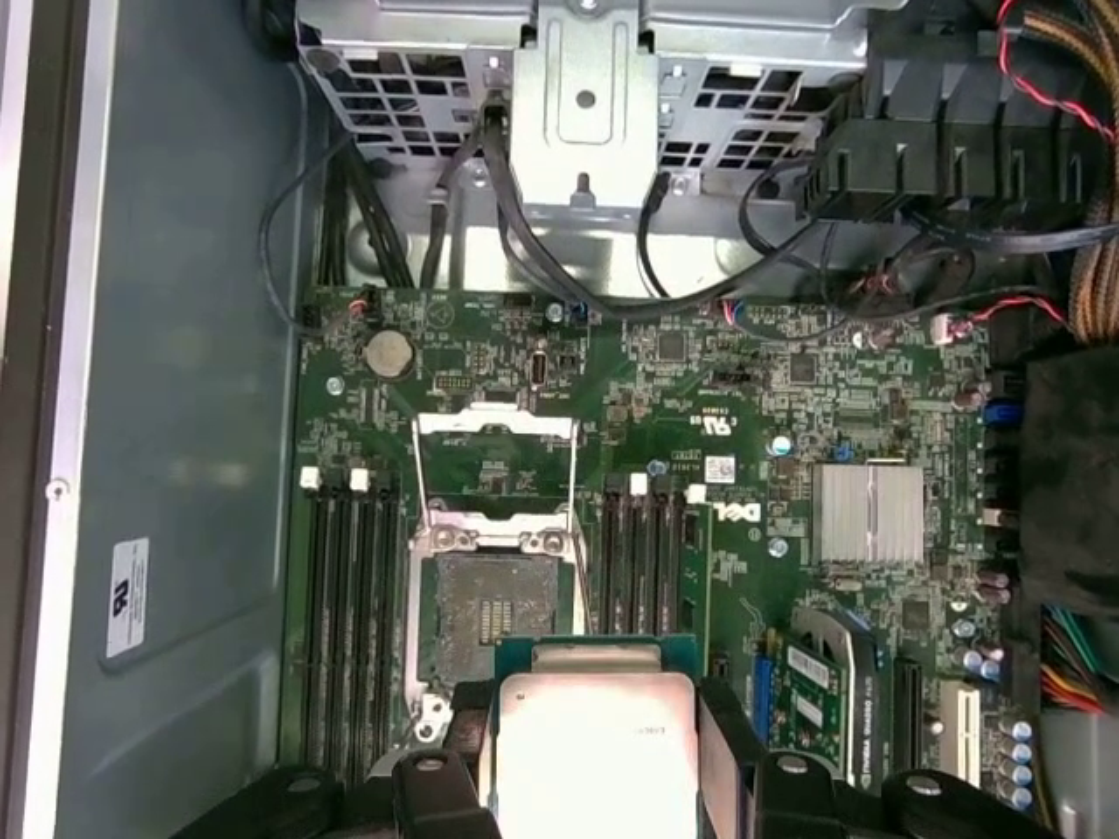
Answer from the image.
- From the camera's view, compared with the motherboard at (521, 464), is the silver heatsink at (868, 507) right or left?
- right
- In terms of width, is the silver heatsink smaller than 0.07 meters?
- yep
